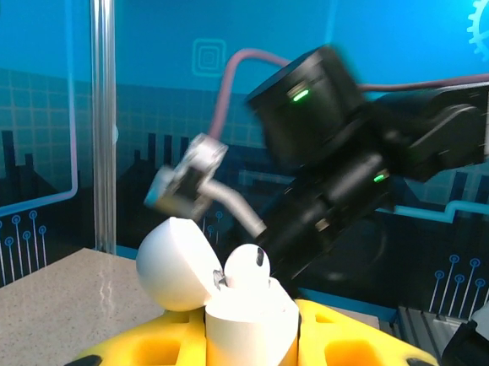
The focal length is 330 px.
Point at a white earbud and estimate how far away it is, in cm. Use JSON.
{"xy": [246, 271], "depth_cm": 7.3}
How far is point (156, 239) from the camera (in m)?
0.07
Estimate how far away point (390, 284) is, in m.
0.69
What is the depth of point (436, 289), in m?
0.66
